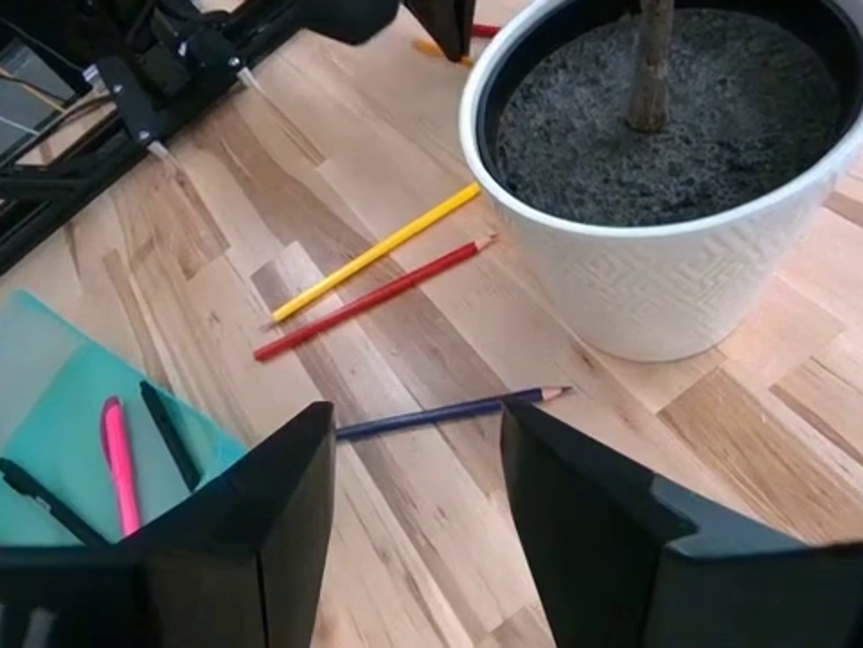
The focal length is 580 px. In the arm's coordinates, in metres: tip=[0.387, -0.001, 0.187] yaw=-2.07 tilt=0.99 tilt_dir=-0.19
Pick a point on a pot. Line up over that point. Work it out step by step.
Pot: at (653, 287)
Spot straight below the gripper: (577, 576)
Offset right in the image ≈ 0.053 m
Offset up in the image ≈ 0.076 m
Image right, in the arm's axes = (cos(yaw), sin(yaw)) = (cos(-2.07), sin(-2.07)) = (-0.479, -0.878)
Image up, in the arm's axes = (-sin(yaw), cos(yaw)) = (0.878, -0.479)
Move = offset right * image right + offset up * image up = 0.053 * (-0.479, -0.878) + 0.076 * (0.878, -0.479) = (0.041, -0.083) m
New position = tip + move = (0.387, -0.001) + (0.041, -0.083) = (0.428, -0.084) m
Length of the move = sqrt(0.041^2 + (-0.083)^2) = 0.093 m
Lined up to begin with (within 0.02 m)? 0.093 >= 0.02, so no
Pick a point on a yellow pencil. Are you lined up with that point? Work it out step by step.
Yellow pencil: at (301, 299)
Spot straight below the gripper: (577, 576)
Offset right in the image ≈ -0.146 m
Offset up in the image ≈ 0.181 m
Image right, in the arm's axes = (cos(yaw), sin(yaw)) = (cos(-2.07), sin(-2.07)) = (-0.479, -0.878)
Image up, in the arm's axes = (-sin(yaw), cos(yaw)) = (0.878, -0.479)
Move = offset right * image right + offset up * image up = -0.146 * (-0.479, -0.878) + 0.181 * (0.878, -0.479) = (0.229, 0.041) m
New position = tip + move = (0.387, -0.001) + (0.229, 0.041) = (0.616, 0.040) m
Length of the move = sqrt(0.229^2 + 0.041^2) = 0.233 m
Lined up (within 0.02 m)? 0.233 >= 0.02, so no
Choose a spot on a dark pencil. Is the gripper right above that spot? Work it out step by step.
Dark pencil: at (486, 405)
Spot straight below the gripper: (577, 576)
Offset right in the image ≈ -0.031 m
Offset up in the image ≈ 0.087 m
Image right, in the arm's axes = (cos(yaw), sin(yaw)) = (cos(-2.07), sin(-2.07)) = (-0.479, -0.878)
Image up, in the arm's axes = (-sin(yaw), cos(yaw)) = (0.878, -0.479)
Move = offset right * image right + offset up * image up = -0.031 * (-0.479, -0.878) + 0.087 * (0.878, -0.479) = (0.091, -0.014) m
New position = tip + move = (0.387, -0.001) + (0.091, -0.014) = (0.478, -0.015) m
Length of the move = sqrt(0.091^2 + (-0.014)^2) = 0.092 m
Lined up (within 0.02 m)? 0.092 >= 0.02, so no
